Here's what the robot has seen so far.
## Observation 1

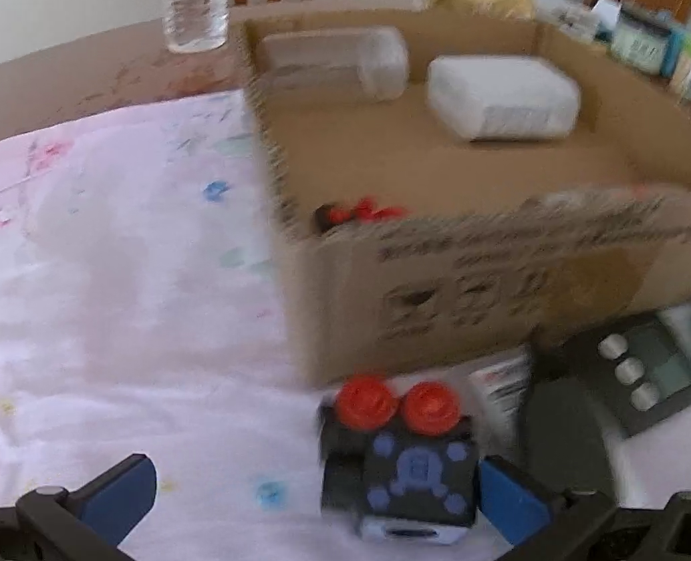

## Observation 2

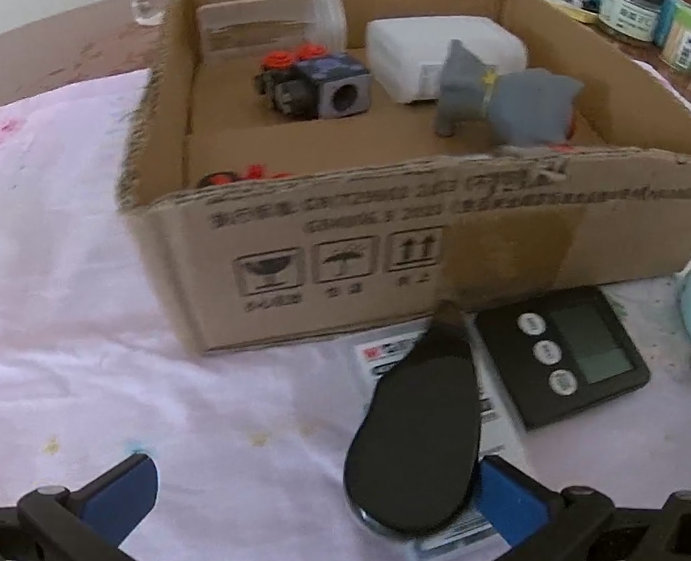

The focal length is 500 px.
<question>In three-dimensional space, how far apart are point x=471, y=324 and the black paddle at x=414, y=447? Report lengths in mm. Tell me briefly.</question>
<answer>From point x=471, y=324 to the black paddle at x=414, y=447 it is 67 mm.</answer>
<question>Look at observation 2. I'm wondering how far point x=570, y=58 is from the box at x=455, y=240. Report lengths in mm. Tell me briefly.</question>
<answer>As the crow flies, the box at x=455, y=240 to point x=570, y=58 is 215 mm.</answer>
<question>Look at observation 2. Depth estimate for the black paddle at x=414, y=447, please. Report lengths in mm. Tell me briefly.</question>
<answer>The black paddle at x=414, y=447 has a depth from the camera of 142 mm.</answer>
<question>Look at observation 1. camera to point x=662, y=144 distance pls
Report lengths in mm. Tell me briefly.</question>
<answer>From where the picture was taken, point x=662, y=144 is about 265 mm away.</answer>
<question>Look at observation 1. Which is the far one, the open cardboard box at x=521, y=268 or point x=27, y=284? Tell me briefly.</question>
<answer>Depth comparison of the open cardboard box at x=521, y=268 and point x=27, y=284: the farther is point x=27, y=284.</answer>
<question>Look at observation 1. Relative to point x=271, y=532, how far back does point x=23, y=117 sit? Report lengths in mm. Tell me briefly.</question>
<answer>The front-to-back separation from point x=271, y=532 back to point x=23, y=117 is 217 mm.</answer>
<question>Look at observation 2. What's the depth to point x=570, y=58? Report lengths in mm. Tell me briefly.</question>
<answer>The distance from the camera to point x=570, y=58 is 286 mm.</answer>
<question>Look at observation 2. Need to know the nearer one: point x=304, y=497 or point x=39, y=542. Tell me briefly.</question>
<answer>Of point x=304, y=497 and point x=39, y=542, the one in front from the camera's view is point x=39, y=542.</answer>
